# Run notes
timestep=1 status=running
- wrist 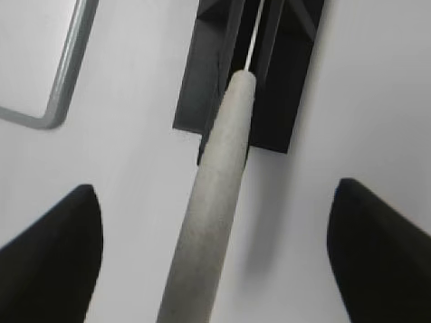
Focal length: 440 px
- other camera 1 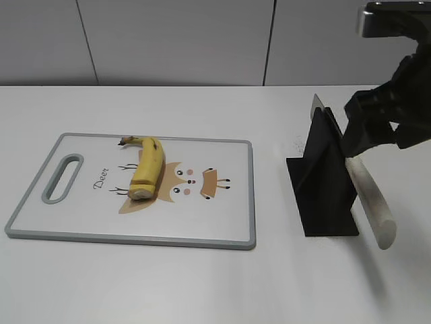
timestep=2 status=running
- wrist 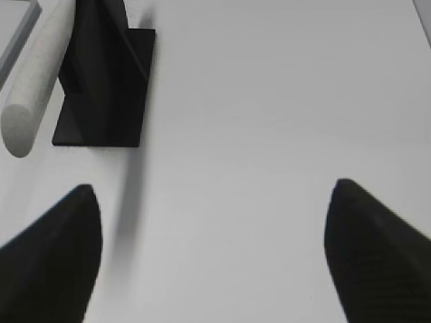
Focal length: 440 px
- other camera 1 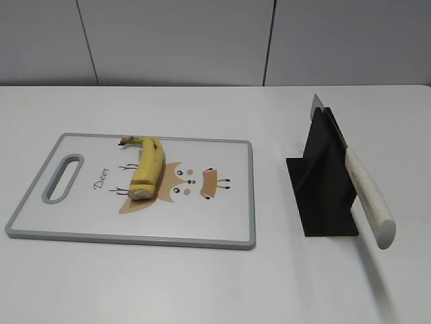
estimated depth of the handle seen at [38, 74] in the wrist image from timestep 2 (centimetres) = 25.9
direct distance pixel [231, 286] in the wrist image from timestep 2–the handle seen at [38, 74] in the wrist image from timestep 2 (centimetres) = 20.6
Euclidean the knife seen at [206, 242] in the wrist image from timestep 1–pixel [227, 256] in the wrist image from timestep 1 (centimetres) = 16.0
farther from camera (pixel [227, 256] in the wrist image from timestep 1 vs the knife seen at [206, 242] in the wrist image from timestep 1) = pixel [227, 256] in the wrist image from timestep 1
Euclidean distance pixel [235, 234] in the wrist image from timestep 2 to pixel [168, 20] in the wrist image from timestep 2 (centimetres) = 27.1
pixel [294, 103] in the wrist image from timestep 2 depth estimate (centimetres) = 44.2
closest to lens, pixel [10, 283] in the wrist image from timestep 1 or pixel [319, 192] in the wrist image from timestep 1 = pixel [10, 283] in the wrist image from timestep 1
